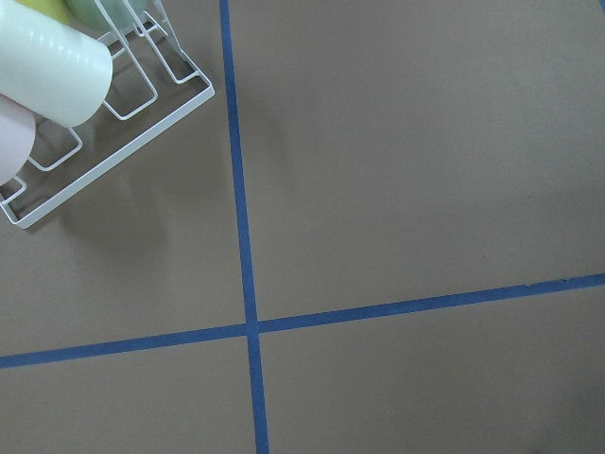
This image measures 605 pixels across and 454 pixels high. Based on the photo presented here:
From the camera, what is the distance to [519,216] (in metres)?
0.39

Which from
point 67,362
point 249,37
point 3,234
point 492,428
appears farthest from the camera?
point 249,37

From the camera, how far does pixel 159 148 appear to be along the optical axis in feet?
1.41

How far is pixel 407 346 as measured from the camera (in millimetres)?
362

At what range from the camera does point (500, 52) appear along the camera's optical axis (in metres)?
0.44

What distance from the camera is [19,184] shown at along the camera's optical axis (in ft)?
1.39

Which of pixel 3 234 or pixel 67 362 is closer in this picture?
pixel 67 362

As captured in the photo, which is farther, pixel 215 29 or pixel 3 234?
pixel 215 29

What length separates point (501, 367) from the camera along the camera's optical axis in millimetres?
353

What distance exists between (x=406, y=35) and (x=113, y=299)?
387mm

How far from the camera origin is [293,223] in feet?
1.31

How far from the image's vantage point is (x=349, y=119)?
43.0cm

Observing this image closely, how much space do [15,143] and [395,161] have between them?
31.4 cm

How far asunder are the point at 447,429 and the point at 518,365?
77mm

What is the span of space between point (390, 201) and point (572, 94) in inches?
8.33

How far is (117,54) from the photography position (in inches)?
17.86

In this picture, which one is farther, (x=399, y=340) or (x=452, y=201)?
(x=452, y=201)

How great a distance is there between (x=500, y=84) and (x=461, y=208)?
139 mm

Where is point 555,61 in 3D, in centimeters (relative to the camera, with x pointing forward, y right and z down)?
(43.8, 25.2, -16.9)

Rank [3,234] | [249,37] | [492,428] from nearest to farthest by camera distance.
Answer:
[492,428], [3,234], [249,37]

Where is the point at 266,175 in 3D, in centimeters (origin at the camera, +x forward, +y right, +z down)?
(41.6, -3.5, -5.1)

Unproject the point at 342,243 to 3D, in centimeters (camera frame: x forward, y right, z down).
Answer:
(39.2, 3.5, 1.2)

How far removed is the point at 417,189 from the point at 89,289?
30.9cm
